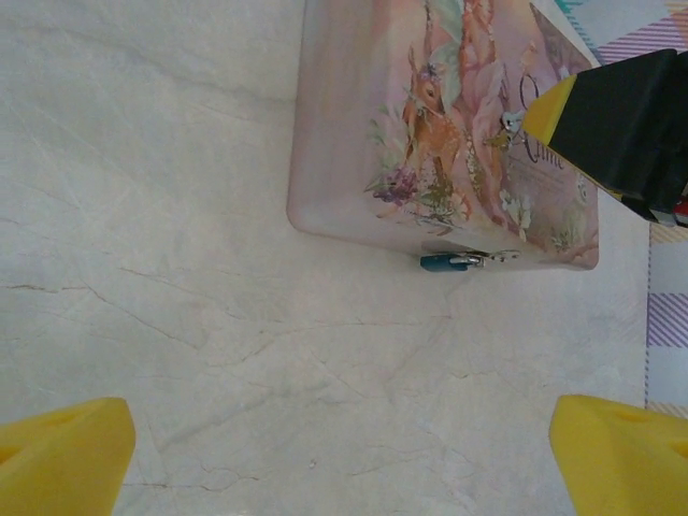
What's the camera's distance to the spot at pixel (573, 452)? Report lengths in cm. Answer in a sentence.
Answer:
Seen from the camera, the spot at pixel (573, 452) lies at a depth of 8.6 centimeters.
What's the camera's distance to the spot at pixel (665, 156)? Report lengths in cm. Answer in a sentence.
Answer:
Seen from the camera, the spot at pixel (665, 156) lies at a depth of 18.3 centimeters.
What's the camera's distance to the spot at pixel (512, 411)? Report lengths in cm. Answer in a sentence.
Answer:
Seen from the camera, the spot at pixel (512, 411) lies at a depth of 39.8 centimeters.
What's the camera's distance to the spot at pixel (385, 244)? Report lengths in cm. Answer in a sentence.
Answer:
Seen from the camera, the spot at pixel (385, 244) lies at a depth of 28.7 centimeters.
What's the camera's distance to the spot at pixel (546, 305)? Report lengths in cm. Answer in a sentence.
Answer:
Seen from the camera, the spot at pixel (546, 305) lies at a depth of 45.2 centimeters.
